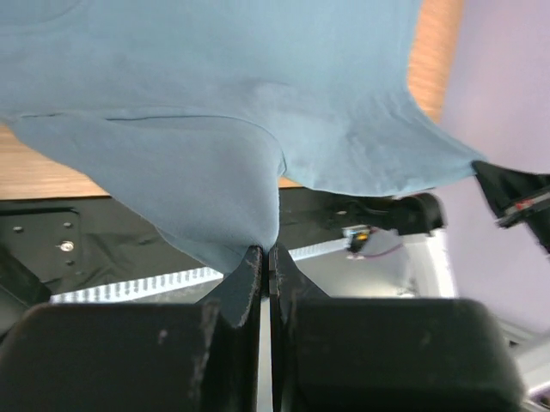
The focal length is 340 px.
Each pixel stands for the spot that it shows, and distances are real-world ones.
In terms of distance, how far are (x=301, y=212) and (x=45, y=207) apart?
0.351 m

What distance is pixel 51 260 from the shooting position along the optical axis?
0.331 meters

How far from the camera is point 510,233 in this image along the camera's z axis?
2.484 ft

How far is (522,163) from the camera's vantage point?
2.363 ft

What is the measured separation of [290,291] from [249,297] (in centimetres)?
1.1

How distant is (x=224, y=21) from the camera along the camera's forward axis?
38.8 centimetres

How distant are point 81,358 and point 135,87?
0.345m

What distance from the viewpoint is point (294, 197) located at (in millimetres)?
535

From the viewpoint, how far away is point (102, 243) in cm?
36.4

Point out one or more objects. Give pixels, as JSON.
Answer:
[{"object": "cloth", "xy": [215, 190]}]

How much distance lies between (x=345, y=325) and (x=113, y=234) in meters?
0.385

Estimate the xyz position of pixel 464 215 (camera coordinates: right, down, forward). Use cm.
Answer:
(46.7, 1.8, 82.9)

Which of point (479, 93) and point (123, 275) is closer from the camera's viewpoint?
point (123, 275)

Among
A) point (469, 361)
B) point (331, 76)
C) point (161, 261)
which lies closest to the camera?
point (469, 361)

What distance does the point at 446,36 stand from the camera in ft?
2.307

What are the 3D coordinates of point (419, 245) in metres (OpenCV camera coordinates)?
(0.245, 0.065, 0.571)

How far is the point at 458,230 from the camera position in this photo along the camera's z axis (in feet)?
2.766

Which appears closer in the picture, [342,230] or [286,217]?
[286,217]
